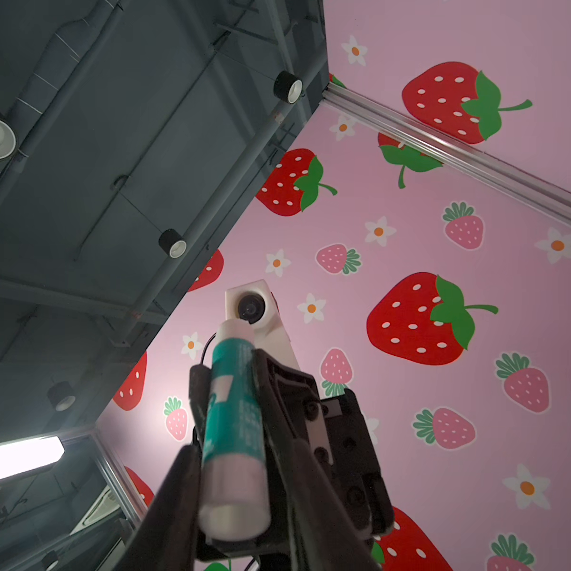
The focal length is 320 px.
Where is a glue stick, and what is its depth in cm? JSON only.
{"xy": [233, 516], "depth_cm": 7.9}
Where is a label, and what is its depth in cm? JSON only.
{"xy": [233, 415], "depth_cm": 9.7}
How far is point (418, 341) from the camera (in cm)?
63.7
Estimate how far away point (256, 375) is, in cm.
11.3
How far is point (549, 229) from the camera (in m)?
0.596
